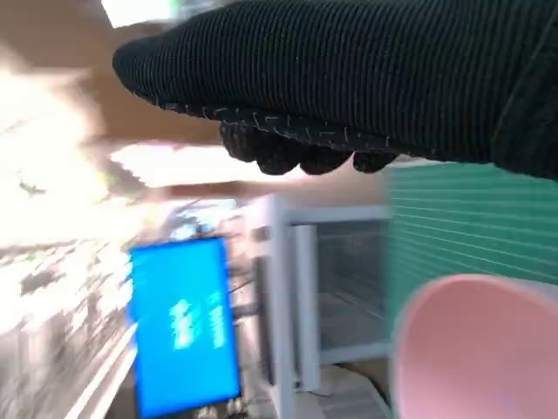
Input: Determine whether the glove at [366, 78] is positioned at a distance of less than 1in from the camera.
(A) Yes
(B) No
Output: B
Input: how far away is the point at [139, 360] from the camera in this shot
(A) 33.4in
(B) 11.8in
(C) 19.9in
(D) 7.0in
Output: A
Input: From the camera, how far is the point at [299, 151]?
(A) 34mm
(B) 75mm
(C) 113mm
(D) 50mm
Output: C
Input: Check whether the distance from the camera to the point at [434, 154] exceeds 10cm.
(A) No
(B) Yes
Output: A
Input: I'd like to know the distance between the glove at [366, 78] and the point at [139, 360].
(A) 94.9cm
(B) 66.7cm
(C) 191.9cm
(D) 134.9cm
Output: A
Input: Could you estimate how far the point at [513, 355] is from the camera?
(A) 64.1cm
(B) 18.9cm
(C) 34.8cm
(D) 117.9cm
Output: B
